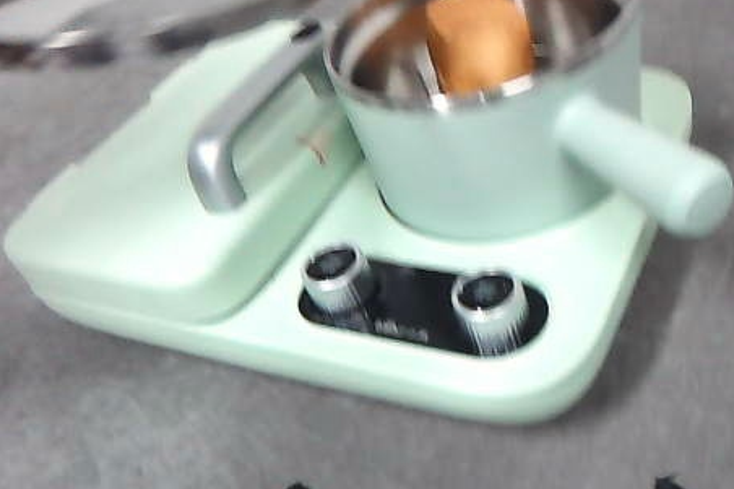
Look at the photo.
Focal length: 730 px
Copying the photo's arrangement of the lid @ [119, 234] and the handle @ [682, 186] onto a shelf, which side would the lid occupy, right or left?
=> Left.
Which side of the frame, left or right, would you cut away to lose the lid while keeping the handle?
=> Left.
